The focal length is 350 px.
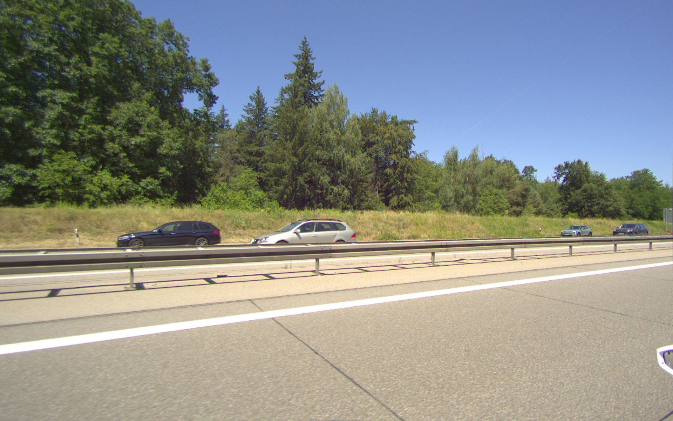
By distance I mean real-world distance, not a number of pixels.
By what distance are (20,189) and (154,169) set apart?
11165 millimetres

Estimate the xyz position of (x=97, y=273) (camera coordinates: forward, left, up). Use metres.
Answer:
(7.99, 5.58, -1.35)

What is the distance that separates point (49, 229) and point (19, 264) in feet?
68.8

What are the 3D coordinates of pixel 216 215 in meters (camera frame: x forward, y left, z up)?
(27.94, 9.90, -0.21)

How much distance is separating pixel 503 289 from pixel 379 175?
5793 centimetres

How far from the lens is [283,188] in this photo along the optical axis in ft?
150

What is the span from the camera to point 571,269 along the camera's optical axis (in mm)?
9519

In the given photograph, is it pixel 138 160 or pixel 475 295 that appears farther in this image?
pixel 138 160

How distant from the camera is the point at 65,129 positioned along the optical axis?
3023 cm

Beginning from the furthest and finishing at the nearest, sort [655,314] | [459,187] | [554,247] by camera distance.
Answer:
1. [459,187]
2. [554,247]
3. [655,314]

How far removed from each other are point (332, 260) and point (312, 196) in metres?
39.2

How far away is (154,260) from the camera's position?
21.2 feet

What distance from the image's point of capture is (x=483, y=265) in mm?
10044

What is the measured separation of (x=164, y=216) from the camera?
85.1 ft

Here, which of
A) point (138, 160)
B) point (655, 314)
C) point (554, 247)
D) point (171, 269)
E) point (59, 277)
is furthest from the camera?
point (138, 160)

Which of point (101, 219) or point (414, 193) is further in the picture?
point (414, 193)

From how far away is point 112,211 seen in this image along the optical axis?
24.8 m

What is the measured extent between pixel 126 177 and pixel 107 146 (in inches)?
136

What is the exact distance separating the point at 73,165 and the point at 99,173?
9.07m

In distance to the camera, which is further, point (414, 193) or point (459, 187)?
point (414, 193)

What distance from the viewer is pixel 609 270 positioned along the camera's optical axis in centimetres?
954

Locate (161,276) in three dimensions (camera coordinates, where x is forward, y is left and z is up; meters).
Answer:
(7.55, 3.89, -1.34)

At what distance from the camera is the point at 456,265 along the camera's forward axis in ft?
32.2
